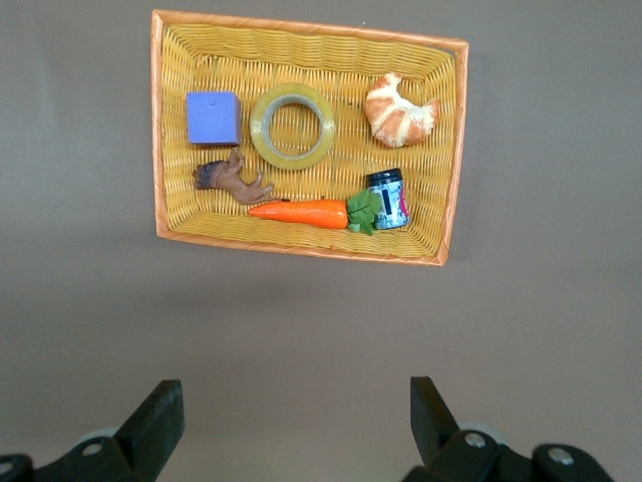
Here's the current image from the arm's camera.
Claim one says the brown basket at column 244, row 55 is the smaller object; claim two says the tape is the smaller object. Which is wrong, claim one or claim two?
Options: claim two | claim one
claim one

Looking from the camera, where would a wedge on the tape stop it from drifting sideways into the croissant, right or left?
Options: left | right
right

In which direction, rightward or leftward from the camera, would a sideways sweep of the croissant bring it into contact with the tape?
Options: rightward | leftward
leftward

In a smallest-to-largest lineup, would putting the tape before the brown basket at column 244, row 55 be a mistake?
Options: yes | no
no

